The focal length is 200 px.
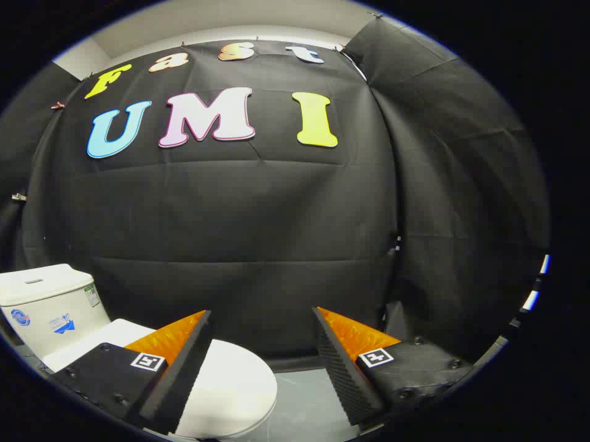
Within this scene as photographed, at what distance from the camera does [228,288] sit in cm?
61.6

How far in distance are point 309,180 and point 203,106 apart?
0.541 metres

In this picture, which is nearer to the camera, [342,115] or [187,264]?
[187,264]

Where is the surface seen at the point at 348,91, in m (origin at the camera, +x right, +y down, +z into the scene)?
(0.293, -0.721, 0.767)

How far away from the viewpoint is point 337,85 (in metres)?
0.758

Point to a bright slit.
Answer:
(531, 301)

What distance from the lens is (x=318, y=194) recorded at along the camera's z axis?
70.5 cm

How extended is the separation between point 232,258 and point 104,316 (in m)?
0.655

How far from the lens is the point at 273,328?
652 mm

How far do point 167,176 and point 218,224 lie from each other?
0.901 ft

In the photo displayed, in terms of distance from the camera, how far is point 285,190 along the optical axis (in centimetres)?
67.7

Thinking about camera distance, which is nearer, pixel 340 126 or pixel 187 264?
pixel 187 264

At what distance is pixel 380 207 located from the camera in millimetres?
765

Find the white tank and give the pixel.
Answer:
(51, 307)

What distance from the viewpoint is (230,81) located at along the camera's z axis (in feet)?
2.105

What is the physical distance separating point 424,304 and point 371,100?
104.6 cm

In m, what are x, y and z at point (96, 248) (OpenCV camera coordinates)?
(-0.745, 0.115, 0.476)

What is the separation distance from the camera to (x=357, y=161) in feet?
2.457
